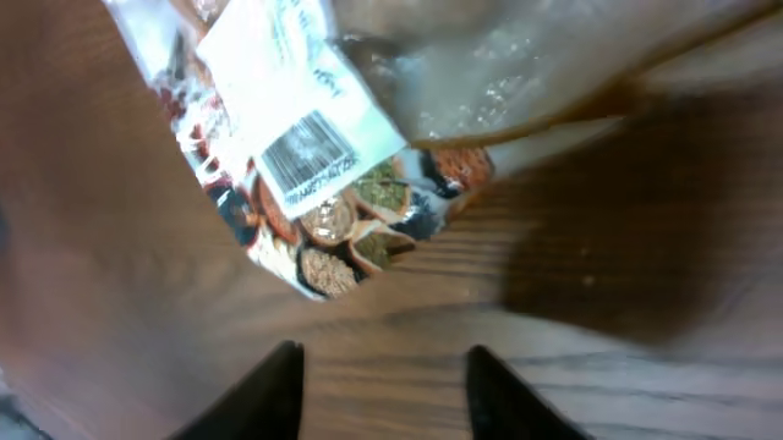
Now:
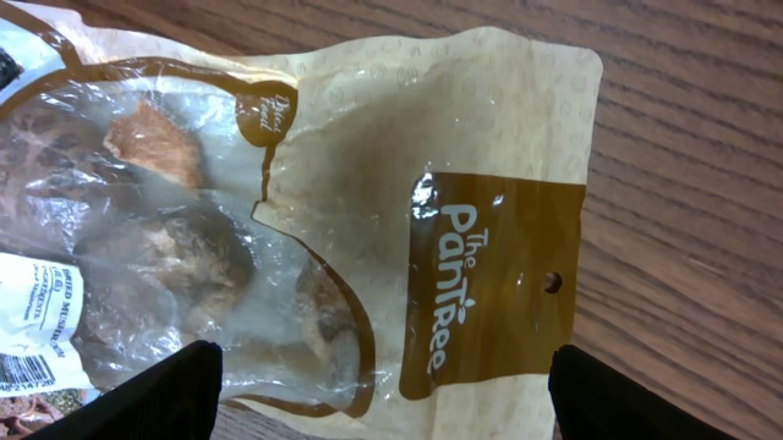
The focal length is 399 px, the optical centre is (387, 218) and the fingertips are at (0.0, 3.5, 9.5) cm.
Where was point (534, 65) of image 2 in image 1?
out of view
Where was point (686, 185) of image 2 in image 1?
out of view
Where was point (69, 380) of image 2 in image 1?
[371, 145]
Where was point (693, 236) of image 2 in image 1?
out of view
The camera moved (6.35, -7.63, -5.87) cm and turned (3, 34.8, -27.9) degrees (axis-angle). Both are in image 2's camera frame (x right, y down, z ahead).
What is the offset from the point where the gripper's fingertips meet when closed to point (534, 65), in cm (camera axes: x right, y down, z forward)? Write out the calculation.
Same point in image 1: out of view, so can't triangulate
Estimated depth ≈ 13.2 cm
Right of the camera = (x − centre x) × depth ÷ focal length = (534 − 387) × 13.2 ÷ 399 = 4.9 cm
Down from the camera = (y − centre y) × depth ÷ focal length = (65 − 218) × 13.2 ÷ 399 = -5.1 cm
From the fingertips = (right, down, depth) − fingertips = (4.9, -5.1, 13.2) − (0.0, 3.5, 9.5) = (4.9, -8.6, 3.7) cm
Would the fingertips close on that exact spot? no
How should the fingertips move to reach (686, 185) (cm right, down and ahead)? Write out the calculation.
Same point in image 1: out of view, so can't triangulate
Estimated depth ≈ 13.5 cm
Right of the camera ≈ 10.3 cm
Down from the camera ≈ -1.1 cm
From the fingertips = (right, down, depth) − fingertips = (10.3, -1.1, 13.5) − (0.0, 3.5, 9.5) = (10.3, -4.6, 4.0) cm
Would the fingertips close on that exact spot? no
